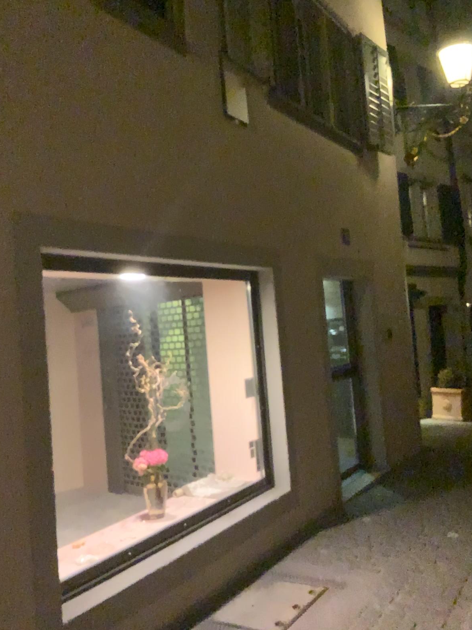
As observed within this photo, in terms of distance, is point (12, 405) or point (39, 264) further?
point (39, 264)

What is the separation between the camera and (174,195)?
399 centimetres

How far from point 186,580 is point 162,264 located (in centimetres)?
186

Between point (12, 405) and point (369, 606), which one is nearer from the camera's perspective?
point (12, 405)

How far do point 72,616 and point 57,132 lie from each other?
2281 millimetres

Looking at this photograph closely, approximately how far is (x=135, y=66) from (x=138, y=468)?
2500 mm

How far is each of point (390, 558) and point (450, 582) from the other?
0.49m

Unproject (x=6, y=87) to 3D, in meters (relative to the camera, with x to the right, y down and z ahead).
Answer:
(-1.03, -1.02, 2.83)

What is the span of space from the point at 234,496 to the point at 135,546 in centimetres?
104

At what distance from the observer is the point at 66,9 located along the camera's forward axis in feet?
10.5

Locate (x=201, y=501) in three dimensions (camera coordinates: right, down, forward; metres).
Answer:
(-0.23, 1.23, 4.29)

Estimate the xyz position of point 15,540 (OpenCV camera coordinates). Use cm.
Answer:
(-93, 95, 273)

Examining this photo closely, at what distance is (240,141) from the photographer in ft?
15.8

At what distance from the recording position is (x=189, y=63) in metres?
4.26

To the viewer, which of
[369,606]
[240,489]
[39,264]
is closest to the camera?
[39,264]

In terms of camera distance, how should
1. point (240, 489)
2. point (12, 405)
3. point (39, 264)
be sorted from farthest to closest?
point (240, 489)
point (39, 264)
point (12, 405)

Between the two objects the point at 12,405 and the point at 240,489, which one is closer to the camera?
the point at 12,405

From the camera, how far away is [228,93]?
15.4 feet

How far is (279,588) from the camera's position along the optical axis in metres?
3.98

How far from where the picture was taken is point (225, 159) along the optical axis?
4584mm

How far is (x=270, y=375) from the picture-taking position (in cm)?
499

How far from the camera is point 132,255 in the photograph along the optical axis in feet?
12.0

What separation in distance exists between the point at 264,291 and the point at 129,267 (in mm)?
1423
